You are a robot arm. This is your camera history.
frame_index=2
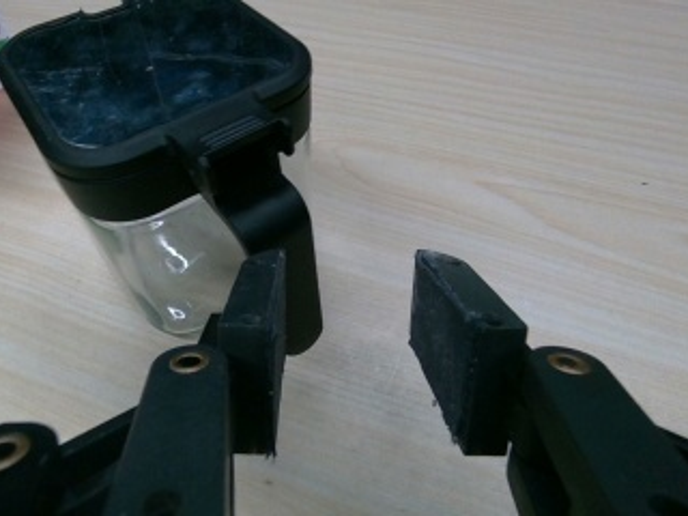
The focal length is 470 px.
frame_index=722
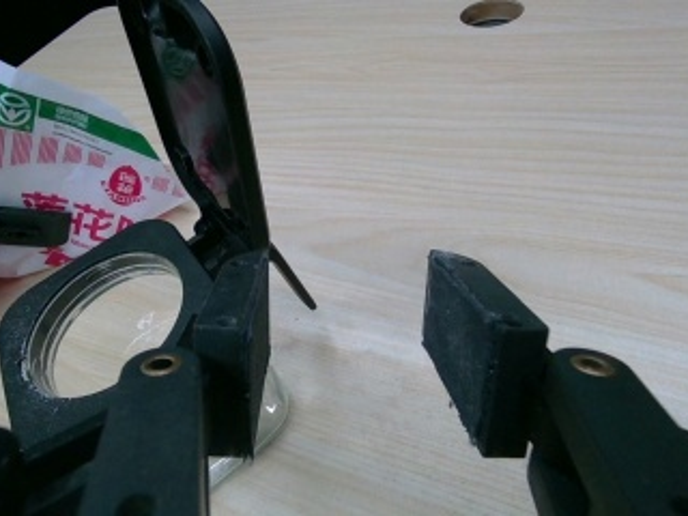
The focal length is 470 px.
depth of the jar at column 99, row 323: 10.1 inches
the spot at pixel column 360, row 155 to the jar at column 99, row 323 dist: 7.5 inches
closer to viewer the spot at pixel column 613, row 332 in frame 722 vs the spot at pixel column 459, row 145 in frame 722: the spot at pixel column 613, row 332 in frame 722
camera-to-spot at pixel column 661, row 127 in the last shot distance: 10.9 inches
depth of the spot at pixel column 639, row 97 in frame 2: 10.6 inches
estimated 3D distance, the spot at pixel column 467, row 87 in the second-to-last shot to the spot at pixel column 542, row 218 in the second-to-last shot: 4.0 inches
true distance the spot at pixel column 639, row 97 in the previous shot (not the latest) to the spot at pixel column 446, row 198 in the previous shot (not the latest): 5.6 inches
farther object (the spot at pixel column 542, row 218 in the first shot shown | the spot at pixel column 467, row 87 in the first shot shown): the spot at pixel column 467, row 87 in the first shot shown
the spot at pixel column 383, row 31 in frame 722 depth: 16.2 inches
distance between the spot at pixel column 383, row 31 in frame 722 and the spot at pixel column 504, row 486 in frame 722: 14.5 inches
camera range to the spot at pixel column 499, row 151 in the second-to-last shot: 9.4 inches
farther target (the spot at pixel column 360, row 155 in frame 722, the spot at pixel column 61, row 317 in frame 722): the spot at pixel column 360, row 155 in frame 722
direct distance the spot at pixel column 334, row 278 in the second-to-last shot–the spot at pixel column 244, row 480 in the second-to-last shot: 3.2 inches
